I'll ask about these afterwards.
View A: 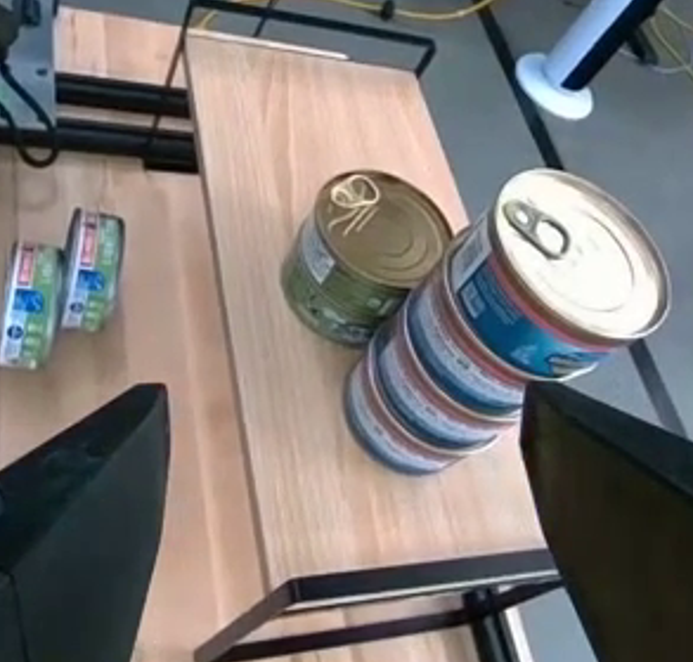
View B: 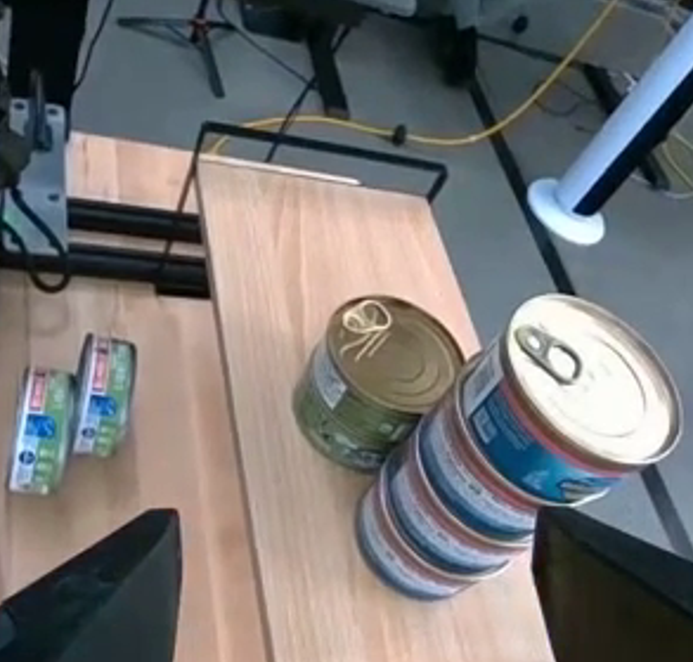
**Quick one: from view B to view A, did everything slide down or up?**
up

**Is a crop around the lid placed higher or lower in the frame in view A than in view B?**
higher

